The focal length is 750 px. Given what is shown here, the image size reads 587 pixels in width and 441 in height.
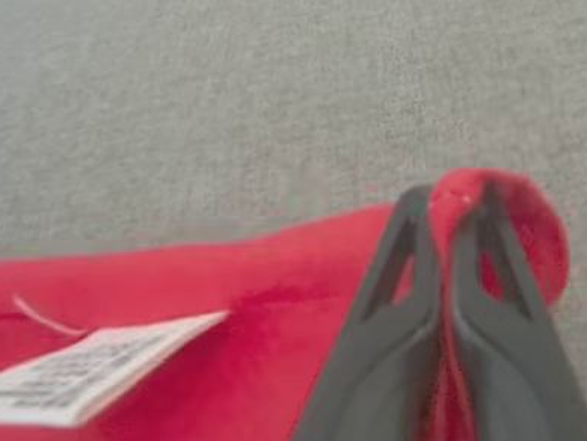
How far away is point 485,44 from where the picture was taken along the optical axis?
7.71 inches

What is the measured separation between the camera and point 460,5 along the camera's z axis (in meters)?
0.212

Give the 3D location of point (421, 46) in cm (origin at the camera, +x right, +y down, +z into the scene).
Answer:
(3.5, -4.9, 20.3)

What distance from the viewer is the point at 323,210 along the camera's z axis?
0.567 feet

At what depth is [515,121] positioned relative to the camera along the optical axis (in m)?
0.171

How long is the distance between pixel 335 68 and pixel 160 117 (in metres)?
0.050

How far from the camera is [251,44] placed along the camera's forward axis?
23.2 centimetres

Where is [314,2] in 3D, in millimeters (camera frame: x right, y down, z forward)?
(7, -70, 238)

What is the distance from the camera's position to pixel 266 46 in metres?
0.228

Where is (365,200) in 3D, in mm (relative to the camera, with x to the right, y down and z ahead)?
(17, -5, 170)

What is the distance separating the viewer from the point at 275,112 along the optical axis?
0.666 ft

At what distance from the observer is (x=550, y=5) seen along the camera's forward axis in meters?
0.199

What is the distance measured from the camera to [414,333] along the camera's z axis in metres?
0.080
